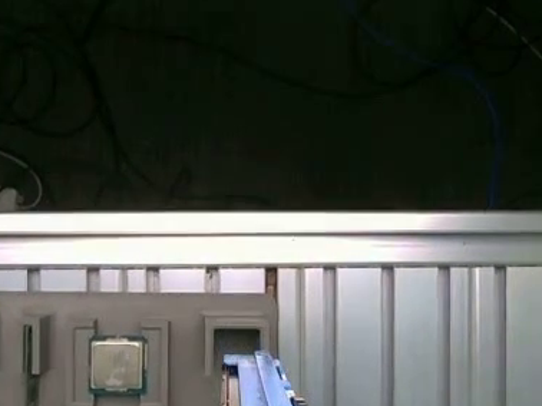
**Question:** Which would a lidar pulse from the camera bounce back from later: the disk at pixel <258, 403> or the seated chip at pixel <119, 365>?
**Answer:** The seated chip.

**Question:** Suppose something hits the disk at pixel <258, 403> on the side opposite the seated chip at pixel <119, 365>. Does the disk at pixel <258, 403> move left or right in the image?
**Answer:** Left.

